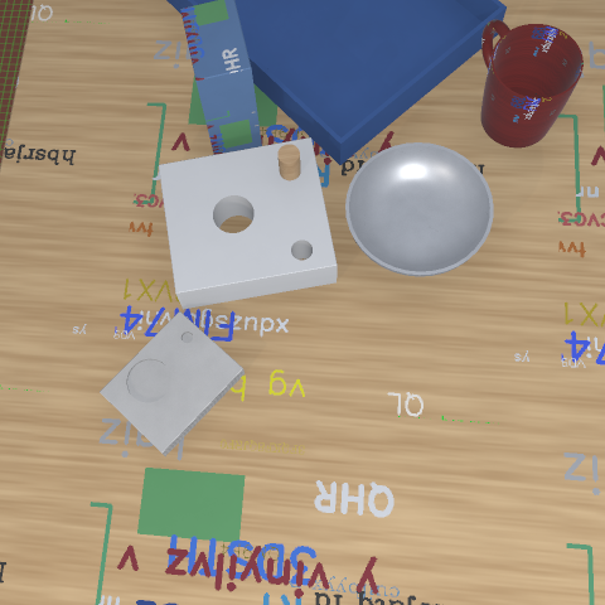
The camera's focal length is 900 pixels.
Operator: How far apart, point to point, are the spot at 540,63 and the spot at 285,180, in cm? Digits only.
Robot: 24.6
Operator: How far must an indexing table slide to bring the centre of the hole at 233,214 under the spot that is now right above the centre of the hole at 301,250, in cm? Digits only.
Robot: 6.7
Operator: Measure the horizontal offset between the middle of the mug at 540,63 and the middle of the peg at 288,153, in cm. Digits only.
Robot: 21.4
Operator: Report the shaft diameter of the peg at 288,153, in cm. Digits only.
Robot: 1.8
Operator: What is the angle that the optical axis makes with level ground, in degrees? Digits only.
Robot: 71
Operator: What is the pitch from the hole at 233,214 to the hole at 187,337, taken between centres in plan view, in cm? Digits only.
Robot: 10.9
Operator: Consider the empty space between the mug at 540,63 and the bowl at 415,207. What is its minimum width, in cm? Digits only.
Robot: 4.4
